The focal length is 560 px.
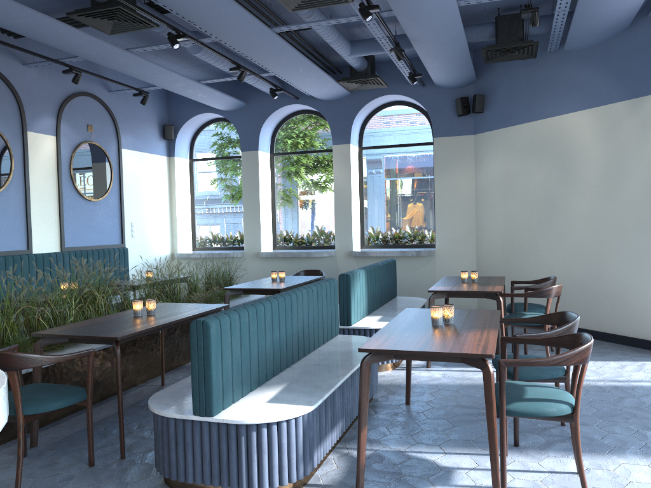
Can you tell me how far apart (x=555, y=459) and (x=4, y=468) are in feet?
10.8

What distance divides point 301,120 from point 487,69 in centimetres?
320

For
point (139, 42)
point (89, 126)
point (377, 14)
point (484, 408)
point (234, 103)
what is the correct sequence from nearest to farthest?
point (484, 408) → point (377, 14) → point (139, 42) → point (89, 126) → point (234, 103)

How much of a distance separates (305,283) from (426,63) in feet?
10.4

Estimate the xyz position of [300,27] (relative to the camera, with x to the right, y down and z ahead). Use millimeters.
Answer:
(-262, -2262, 5875)

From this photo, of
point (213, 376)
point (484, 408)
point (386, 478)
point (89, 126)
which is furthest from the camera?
point (89, 126)

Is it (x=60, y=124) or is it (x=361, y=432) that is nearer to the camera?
(x=361, y=432)

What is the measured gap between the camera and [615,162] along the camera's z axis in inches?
247

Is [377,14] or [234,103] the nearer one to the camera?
[377,14]

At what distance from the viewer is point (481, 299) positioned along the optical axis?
326 inches

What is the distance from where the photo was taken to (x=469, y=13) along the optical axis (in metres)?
6.75

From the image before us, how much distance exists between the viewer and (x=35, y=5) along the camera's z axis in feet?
20.2

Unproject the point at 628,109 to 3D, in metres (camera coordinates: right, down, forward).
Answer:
(3.28, -1.46, 6.10)

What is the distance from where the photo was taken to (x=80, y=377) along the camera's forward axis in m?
4.43

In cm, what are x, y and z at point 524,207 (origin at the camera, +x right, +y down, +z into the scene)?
(263, -48, 747)

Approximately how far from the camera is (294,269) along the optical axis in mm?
9265

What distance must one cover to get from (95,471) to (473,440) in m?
2.33

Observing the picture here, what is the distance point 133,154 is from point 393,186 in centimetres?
421

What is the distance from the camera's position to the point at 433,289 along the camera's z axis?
5.54 m

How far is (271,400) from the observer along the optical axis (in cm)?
313

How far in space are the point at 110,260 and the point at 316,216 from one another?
3366 mm

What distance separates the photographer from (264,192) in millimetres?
9576

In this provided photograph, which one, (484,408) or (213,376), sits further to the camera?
(484,408)
